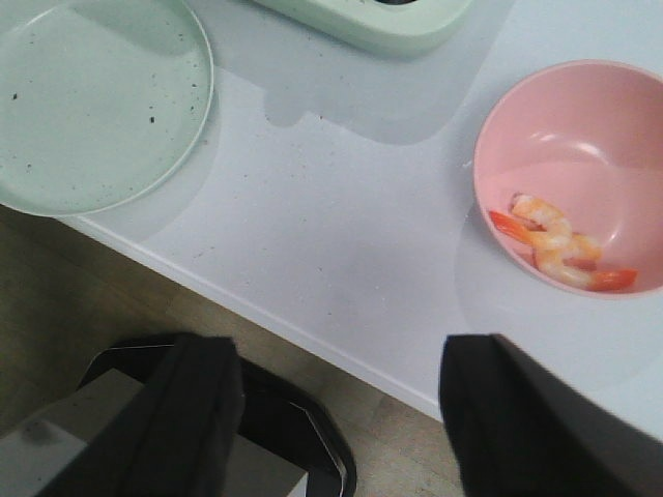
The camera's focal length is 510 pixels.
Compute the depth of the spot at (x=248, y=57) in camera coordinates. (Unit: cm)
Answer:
37.1
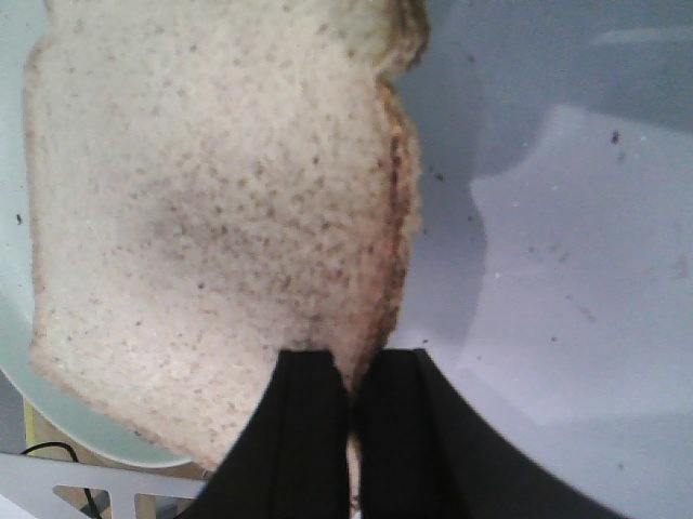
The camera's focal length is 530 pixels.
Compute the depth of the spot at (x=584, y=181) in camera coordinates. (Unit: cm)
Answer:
11.7
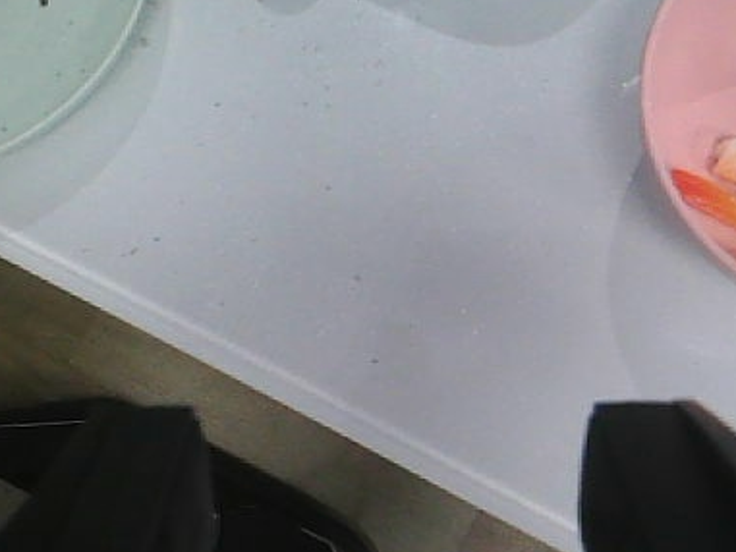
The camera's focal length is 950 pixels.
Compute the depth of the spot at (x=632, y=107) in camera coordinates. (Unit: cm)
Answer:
34.0
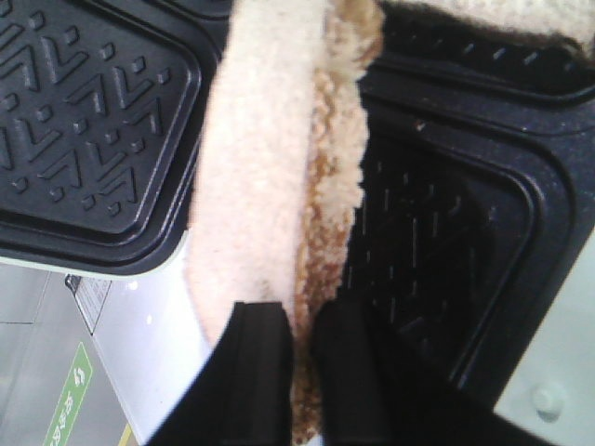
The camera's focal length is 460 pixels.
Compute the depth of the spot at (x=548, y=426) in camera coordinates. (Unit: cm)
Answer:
12.3
